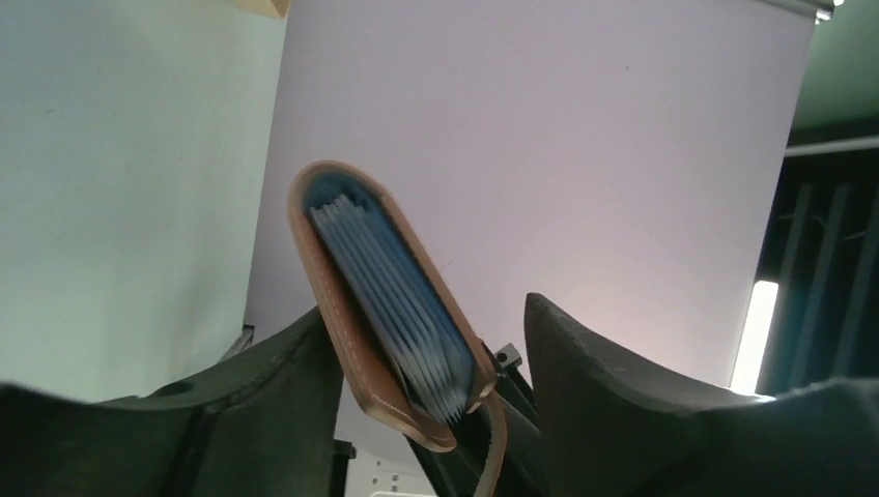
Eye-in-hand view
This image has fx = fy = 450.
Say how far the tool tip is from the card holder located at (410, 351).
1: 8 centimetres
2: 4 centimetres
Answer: 2
